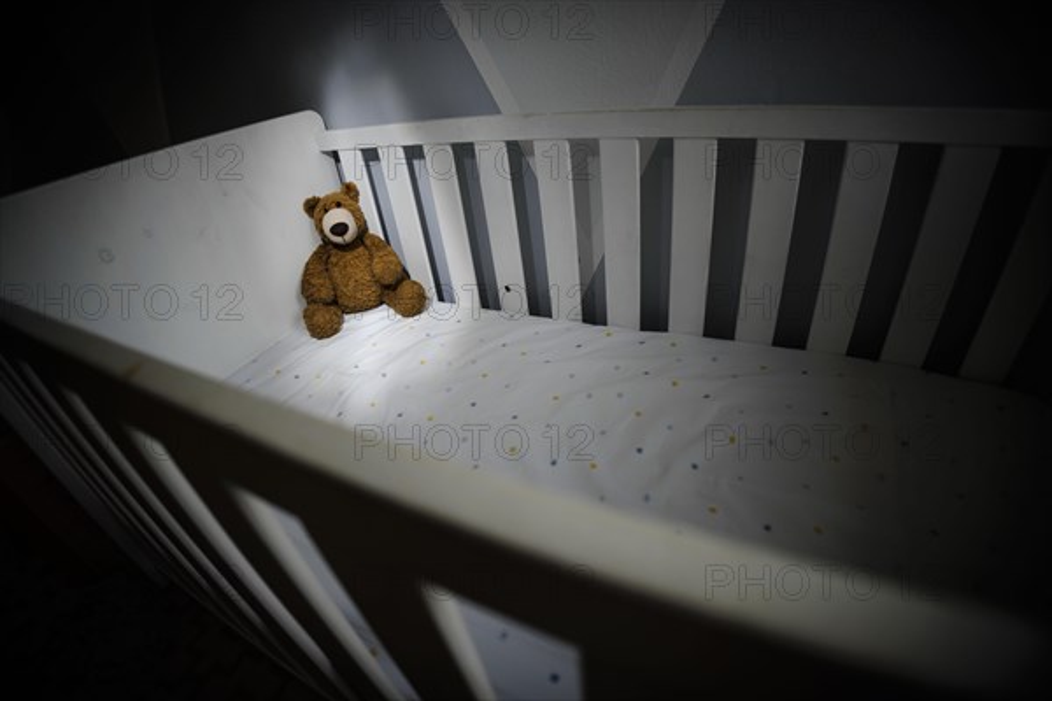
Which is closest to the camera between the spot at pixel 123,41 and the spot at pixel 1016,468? the spot at pixel 1016,468
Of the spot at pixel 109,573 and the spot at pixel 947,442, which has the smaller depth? the spot at pixel 947,442
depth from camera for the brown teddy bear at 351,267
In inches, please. roughly 40.8 inches
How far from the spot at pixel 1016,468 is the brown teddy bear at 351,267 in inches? roughly 38.9 inches
